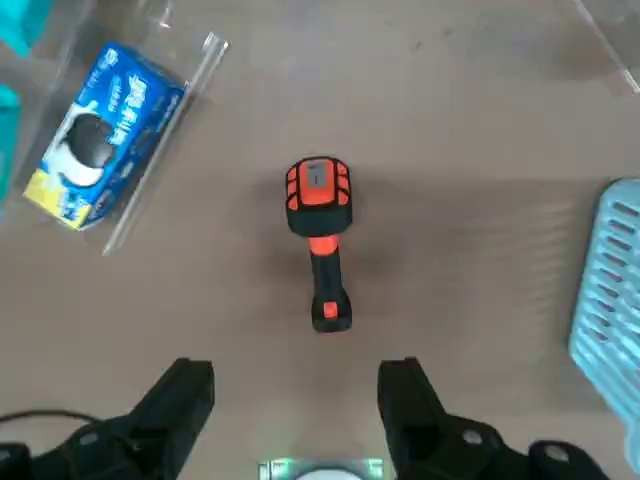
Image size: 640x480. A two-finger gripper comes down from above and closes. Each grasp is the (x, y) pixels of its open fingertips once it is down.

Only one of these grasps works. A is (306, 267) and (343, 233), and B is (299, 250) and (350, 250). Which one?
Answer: B

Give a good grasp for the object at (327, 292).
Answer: [[301, 250], [347, 250]]

